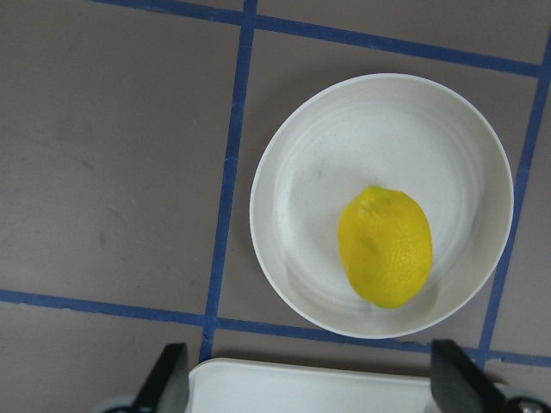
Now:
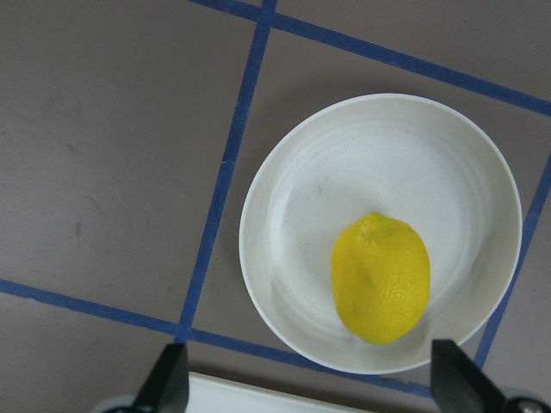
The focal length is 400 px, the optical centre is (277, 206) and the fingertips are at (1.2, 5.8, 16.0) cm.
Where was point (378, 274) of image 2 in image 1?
[382, 241]
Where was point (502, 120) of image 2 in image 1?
[482, 85]
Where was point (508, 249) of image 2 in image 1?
[503, 207]
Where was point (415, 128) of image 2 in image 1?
[400, 104]
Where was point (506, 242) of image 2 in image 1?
[500, 199]
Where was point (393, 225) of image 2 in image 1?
[391, 195]
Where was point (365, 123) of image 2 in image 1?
[353, 105]
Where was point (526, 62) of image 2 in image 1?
[501, 29]
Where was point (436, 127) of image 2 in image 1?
[420, 100]
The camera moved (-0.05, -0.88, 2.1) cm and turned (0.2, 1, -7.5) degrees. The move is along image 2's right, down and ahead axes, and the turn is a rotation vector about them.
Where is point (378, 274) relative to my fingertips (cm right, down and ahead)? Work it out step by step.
Same point in image 1: (382, 241)
Lens distortion: small
Corrected for the turn = (382, 241) rotated by (-0.2, -1, 7.5) degrees = (369, 255)
Shift in y = 255 - 274 = -19 px
Pixels from centre = 255 - 206 = 49 px
Depth = (focal length · move down - pixels from centre · move ahead) / shift = (400 · (-0.88) - 49 · 2.1) / (-19) = (-352 - 102.9) / (-19) = -454.9 / (-19) = 23.9 cm
Right of the camera = (x - centre x) · depth / focal length = (378 - 277) · 23.9 / 400 = 6.0 cm
Down from the camera = (y - centre y) · depth / focal length = (274 - 206) · 23.9 / 400 = 4.1 cm
Offset = (right, down, depth) - fingertips = (6.0, 4.1, 23.9) - (1.2, 5.8, 16.0) = (4.8, -1.7, 7.9) cm
Between the fingers? no
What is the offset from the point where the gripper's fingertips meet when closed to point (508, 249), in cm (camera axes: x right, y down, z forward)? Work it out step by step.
Same point in image 1: (503, 207)
Lens distortion: small
Corrected for the turn = (503, 207) rotated by (-0.2, -1, 7.5) degrees = (492, 237)
Shift in x = 492 - 508 = -16 px
Pixels from centre = 492 - 277 = 215 px
Depth = (focal length · move right - pixels from centre · move ahead) / shift = (400 · (-0.05) - 215 · 2.1) / (-16) = (-20 - 451.5) / (-16) = -471.5 / (-16) = 29.5 cm
Right of the camera = (x - centre x) · depth / focal length = (508 - 277) · 29.5 / 400 = 17.0 cm
Down from the camera = (y - centre y) · depth / focal length = (249 - 206) · 29.5 / 400 = 3.2 cm
Offset = (right, down, depth) - fingertips = (17.0, 3.2, 29.5) - (1.2, 5.8, 16.0) = (15.8, -2.6, 13.5) cm
Between the fingers? no
